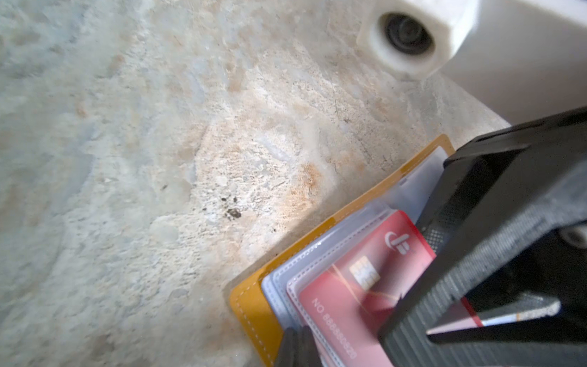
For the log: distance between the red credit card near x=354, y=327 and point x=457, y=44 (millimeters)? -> 97
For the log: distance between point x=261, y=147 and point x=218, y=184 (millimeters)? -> 29
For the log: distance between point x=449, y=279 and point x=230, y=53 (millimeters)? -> 139
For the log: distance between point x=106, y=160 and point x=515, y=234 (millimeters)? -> 141
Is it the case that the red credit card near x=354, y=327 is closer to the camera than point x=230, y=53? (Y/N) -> Y
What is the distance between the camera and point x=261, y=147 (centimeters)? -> 12.2
